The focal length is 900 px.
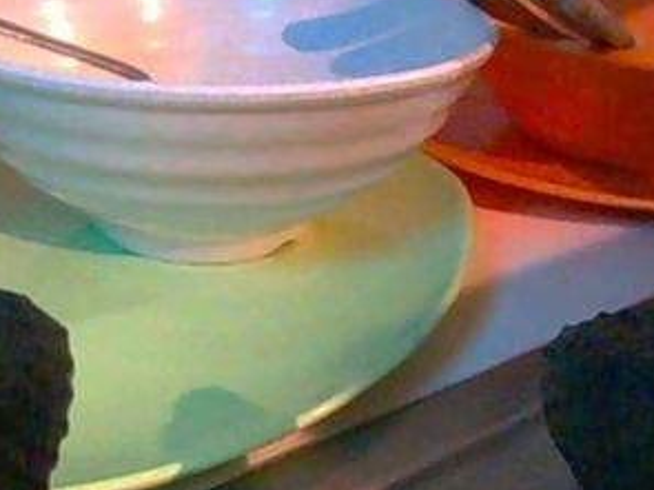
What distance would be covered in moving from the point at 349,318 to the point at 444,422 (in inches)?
1.46

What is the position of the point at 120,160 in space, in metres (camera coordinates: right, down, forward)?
(-0.046, -0.019, 0.194)

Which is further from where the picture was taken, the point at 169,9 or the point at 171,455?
the point at 169,9

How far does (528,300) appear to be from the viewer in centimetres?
25.5

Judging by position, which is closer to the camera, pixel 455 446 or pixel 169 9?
pixel 455 446

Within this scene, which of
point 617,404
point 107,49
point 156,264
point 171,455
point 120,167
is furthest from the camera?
point 107,49

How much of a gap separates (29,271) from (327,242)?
83 millimetres

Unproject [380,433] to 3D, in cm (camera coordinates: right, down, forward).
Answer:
(1.1, 4.0, 19.1)

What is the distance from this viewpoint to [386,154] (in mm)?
215

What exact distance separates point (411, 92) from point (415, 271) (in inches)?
2.24

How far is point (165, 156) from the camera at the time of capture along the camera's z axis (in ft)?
0.629

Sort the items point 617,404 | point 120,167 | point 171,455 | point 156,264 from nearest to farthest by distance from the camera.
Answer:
point 617,404, point 171,455, point 120,167, point 156,264

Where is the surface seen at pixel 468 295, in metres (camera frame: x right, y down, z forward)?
(0.039, 0.014, 0.253)

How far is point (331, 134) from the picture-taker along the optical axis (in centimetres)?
19.6

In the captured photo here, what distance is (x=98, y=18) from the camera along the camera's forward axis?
287mm

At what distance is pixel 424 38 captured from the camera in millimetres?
268

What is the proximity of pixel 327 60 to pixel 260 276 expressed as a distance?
0.294 feet

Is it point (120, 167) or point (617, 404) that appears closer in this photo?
point (617, 404)

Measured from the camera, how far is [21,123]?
19.5 cm

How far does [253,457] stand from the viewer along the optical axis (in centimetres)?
17.9

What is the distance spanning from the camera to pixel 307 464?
0.180 m

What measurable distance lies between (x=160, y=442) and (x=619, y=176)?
0.695 feet
